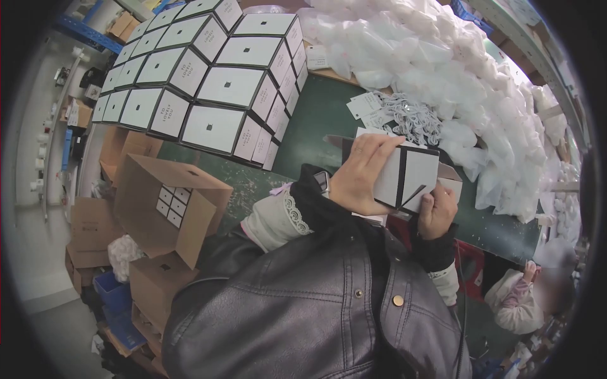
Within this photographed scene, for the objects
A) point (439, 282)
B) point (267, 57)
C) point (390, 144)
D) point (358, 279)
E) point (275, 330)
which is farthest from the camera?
point (267, 57)

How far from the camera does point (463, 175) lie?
0.525 metres

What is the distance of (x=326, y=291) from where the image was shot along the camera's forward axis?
17.7 cm

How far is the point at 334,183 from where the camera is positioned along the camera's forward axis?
0.280 m

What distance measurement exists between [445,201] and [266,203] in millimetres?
284

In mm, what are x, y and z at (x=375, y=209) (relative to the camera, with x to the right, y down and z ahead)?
(107, 24, 259)

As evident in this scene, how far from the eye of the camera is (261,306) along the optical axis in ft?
0.499

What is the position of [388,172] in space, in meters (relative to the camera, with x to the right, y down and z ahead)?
(0.115, -0.026, 0.235)

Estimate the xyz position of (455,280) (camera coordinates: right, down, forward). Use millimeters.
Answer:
(287, 163, 246)

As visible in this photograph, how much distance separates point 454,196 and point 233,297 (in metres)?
0.355

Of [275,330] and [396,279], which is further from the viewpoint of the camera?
[396,279]

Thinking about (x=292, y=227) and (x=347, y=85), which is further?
(x=347, y=85)

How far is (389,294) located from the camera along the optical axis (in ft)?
0.600

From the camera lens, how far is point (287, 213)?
11.19 inches

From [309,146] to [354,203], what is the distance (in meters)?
0.351

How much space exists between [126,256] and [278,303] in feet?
6.445

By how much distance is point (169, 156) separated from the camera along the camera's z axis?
1435mm

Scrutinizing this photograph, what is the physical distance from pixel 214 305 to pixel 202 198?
0.812 meters

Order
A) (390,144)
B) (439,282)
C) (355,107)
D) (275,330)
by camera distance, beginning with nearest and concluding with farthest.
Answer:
1. (275,330)
2. (390,144)
3. (439,282)
4. (355,107)

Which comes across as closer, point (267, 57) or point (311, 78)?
point (267, 57)

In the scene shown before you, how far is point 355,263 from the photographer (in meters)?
0.216

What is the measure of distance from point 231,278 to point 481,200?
2.604ft

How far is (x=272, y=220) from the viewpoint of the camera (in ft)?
0.967
